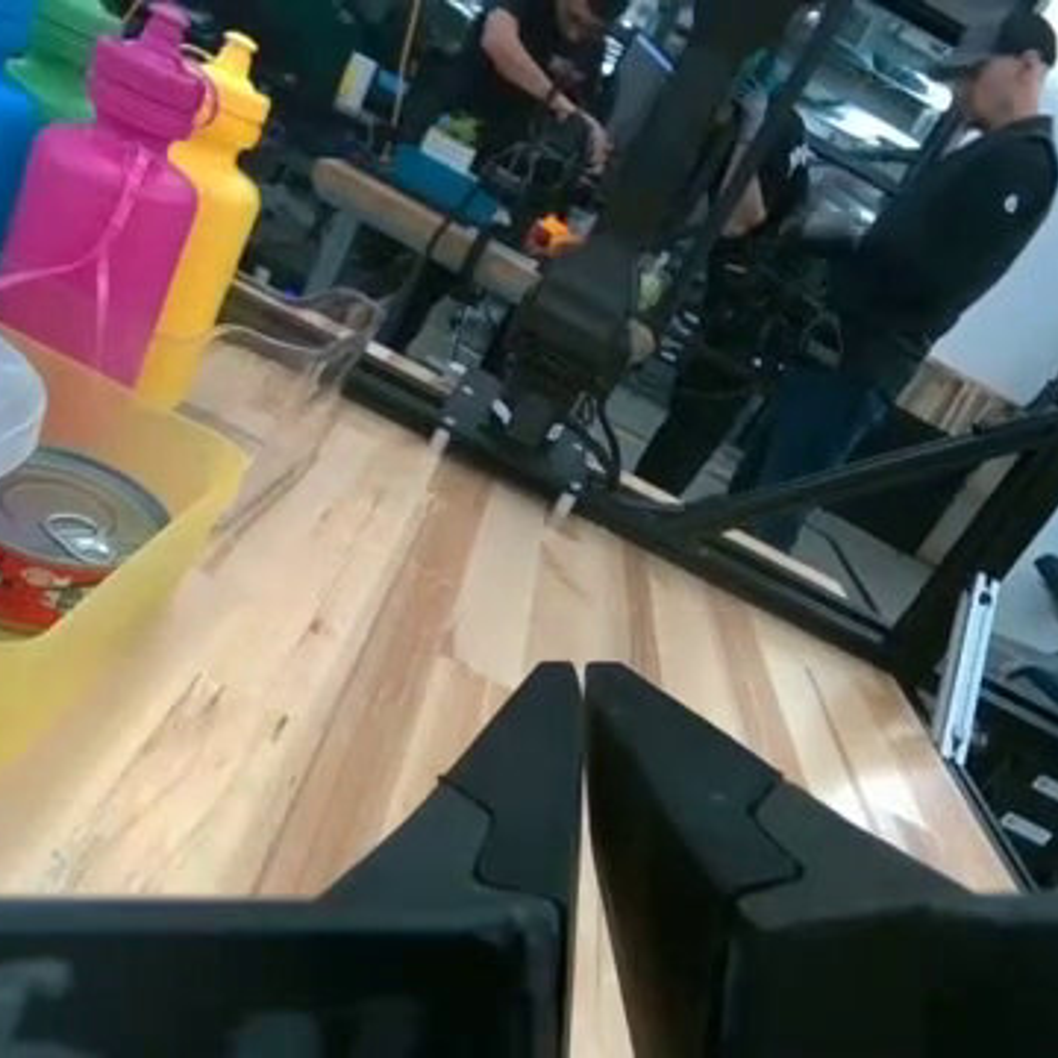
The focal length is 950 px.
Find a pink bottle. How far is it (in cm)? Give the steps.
Position in the image: (107, 201)
Edge pixels: (46, 343), (181, 56)
Size in pixels = √((181 − 46)² + (343 − 56)²) = 317 px
Actual size ≈ 13.7 cm
Depth = focal length × actual size / size in pixels = 950 × 13.7 / 317 = 41.1 cm
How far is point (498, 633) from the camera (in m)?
0.520
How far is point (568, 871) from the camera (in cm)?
6.2
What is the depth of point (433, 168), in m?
2.430
